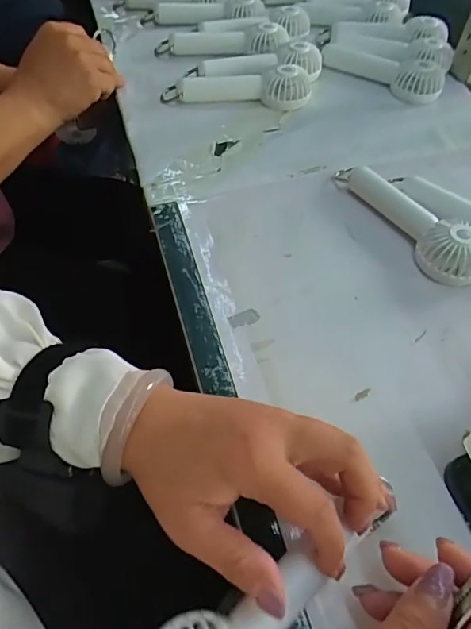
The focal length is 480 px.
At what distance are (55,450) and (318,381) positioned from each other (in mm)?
177

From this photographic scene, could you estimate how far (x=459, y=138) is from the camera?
1.723ft

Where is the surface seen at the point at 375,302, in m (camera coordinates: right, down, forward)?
(0.112, -0.009, 0.388)

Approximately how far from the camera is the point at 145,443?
253mm

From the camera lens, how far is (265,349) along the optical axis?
0.357 meters

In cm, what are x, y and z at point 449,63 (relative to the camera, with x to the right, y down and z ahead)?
(26.1, -30.6, 59.3)

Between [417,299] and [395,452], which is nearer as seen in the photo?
[395,452]

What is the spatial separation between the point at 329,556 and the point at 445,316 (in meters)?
0.223

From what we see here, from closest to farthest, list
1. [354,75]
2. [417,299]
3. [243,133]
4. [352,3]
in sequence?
[417,299]
[243,133]
[354,75]
[352,3]

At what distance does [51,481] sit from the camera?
28.8 centimetres

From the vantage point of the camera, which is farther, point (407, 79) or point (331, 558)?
point (407, 79)

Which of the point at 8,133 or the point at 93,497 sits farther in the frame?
the point at 8,133

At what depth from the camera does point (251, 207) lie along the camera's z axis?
0.444 metres

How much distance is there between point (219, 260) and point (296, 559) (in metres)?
0.235

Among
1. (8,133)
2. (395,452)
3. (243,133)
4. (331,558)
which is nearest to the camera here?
(331,558)

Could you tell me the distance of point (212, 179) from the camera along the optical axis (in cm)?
47.3

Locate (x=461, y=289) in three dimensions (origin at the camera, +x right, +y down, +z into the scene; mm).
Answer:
(185, -20, 397)

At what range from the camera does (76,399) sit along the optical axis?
266 mm

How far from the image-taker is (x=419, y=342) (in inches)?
14.46

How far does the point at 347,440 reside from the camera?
0.814 ft

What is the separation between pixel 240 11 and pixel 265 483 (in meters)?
0.626

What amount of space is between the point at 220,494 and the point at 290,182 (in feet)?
1.074

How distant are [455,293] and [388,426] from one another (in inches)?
5.48
